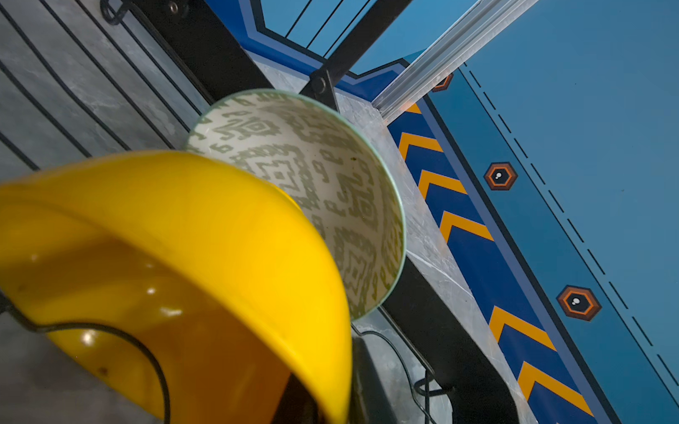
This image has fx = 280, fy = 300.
Give me the range from the camera to the spot at pixel [349, 342]. I need it in centimetres. Return JSON.
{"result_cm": 7.8}

Between the spot at pixel [428, 342] and the spot at pixel [450, 294], which is further from where the shot was taken? Return JSON.
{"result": "spot at pixel [450, 294]"}

I want to know how far the spot at pixel [588, 391] is from the camera. I need it in centimetres. Return JSON.
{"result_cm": 42.1}

At what distance from the camera does the spot at pixel [479, 403] appear (centimetres)? Return JSON.
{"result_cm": 23.4}

So how far is the spot at pixel [6, 139] from the spot at pixel [479, 403] (centimetres)? Return JSON.
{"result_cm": 33.2}

Tell me how far into the scene the spot at pixel [512, 370] sits, measured from the camera. I need it in centimetres. Return JSON.
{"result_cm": 47.8}

